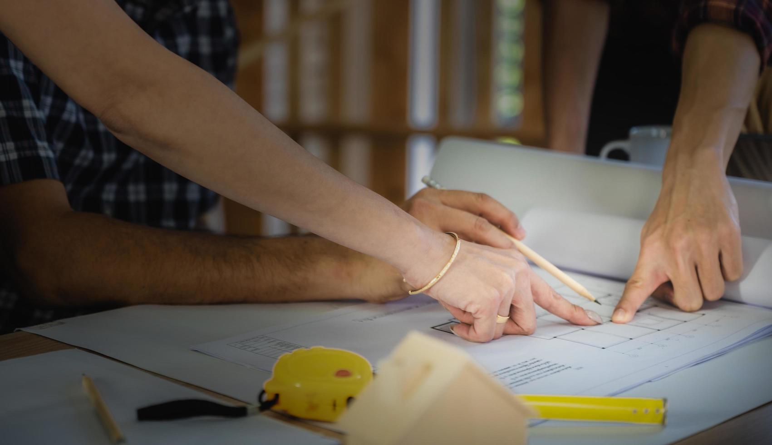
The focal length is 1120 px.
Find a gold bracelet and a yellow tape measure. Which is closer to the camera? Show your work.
Gold bracelet: at (443, 269), depth ≈ 93.9 cm
Yellow tape measure: at (353, 372), depth ≈ 80.1 cm
Compare the depths: 80.1 < 93.9
Answer: yellow tape measure
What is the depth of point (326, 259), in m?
1.080
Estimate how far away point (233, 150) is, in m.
0.860
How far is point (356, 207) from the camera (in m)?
0.893
